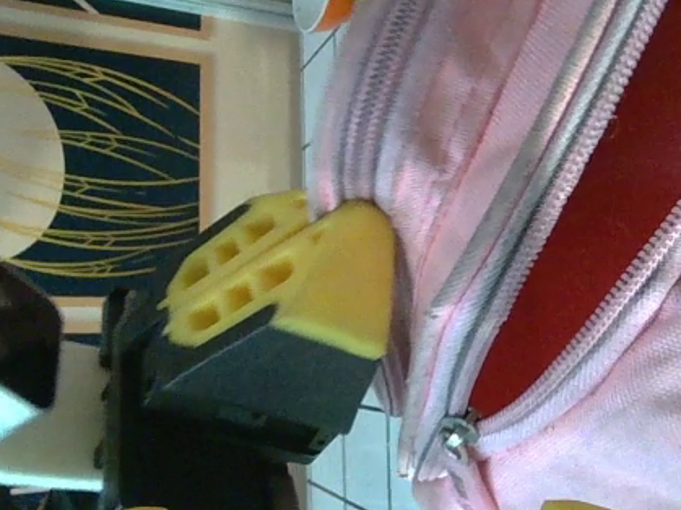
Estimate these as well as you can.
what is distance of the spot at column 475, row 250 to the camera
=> The camera is separated from the spot at column 475, row 250 by 0.137m.
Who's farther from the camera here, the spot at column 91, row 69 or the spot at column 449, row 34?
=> Seen from the camera, of the spot at column 91, row 69 and the spot at column 449, row 34 the further one is the spot at column 91, row 69.
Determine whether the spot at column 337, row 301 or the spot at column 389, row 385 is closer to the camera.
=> In the depth comparison of the spot at column 337, row 301 and the spot at column 389, row 385, the closer one is the spot at column 337, row 301.
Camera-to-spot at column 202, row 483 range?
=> The camera sees the spot at column 202, row 483 at a depth of 0.169m.
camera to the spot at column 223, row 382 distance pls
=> From the lens, the spot at column 223, row 382 is about 0.162m away.
